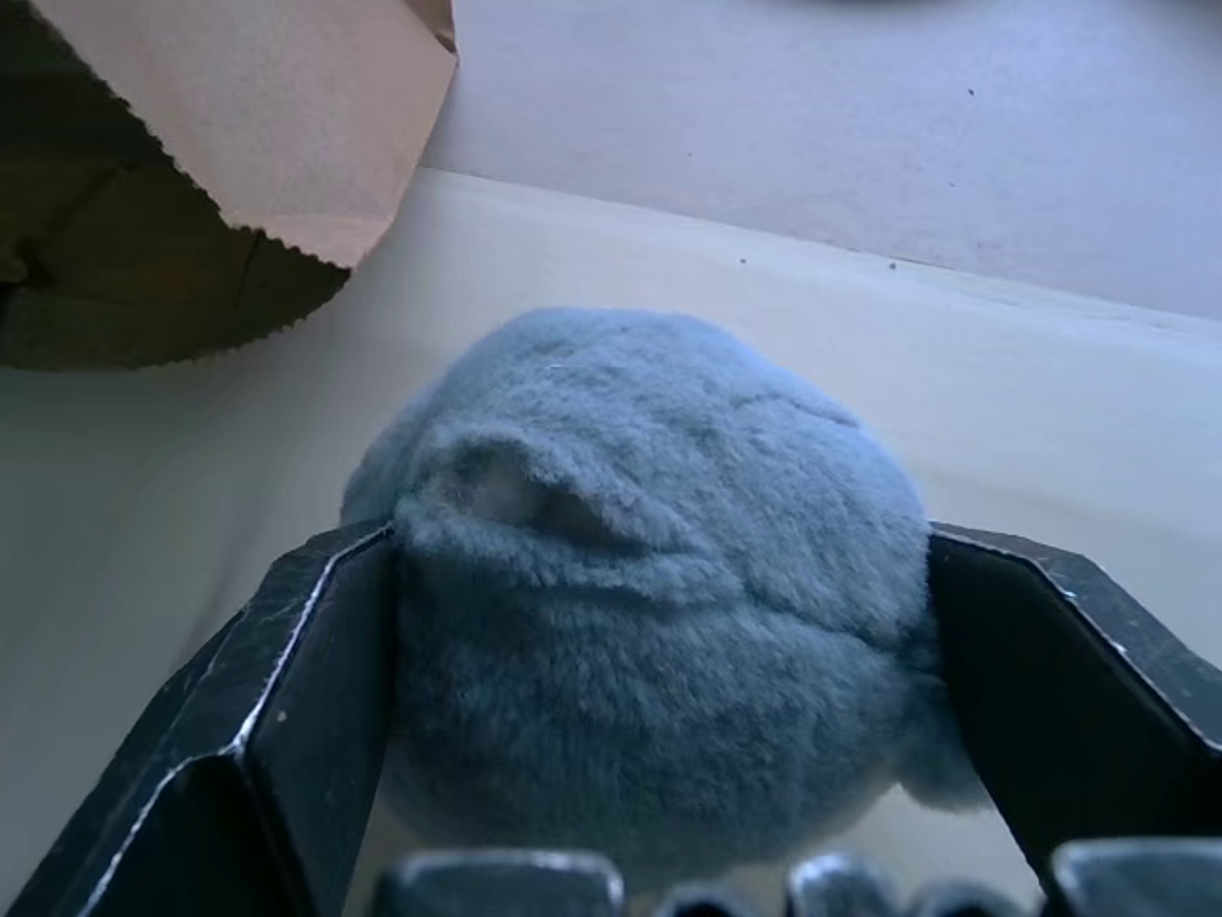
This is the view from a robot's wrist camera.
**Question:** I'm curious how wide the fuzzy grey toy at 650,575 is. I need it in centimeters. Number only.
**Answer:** 6.1

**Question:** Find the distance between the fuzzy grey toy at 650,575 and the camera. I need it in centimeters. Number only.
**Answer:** 7.5

